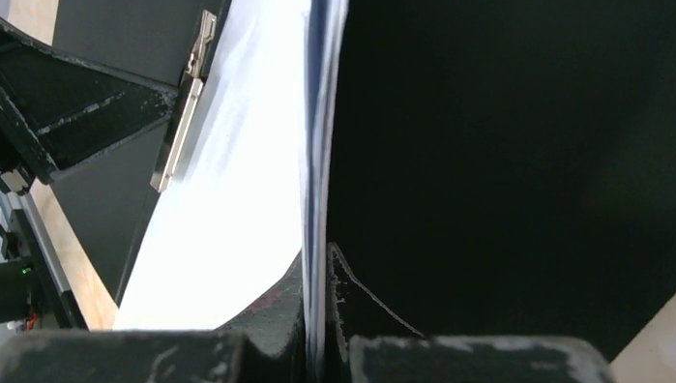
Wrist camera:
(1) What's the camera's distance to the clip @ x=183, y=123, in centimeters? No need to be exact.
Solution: 24 centimeters
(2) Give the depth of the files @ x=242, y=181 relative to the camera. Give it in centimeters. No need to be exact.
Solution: 22 centimeters
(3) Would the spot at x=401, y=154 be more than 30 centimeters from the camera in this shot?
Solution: No
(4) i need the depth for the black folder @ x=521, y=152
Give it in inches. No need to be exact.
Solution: 5 inches
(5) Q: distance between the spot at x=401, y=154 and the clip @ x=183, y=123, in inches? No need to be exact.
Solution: 6 inches
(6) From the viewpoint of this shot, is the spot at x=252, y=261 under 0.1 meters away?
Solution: No
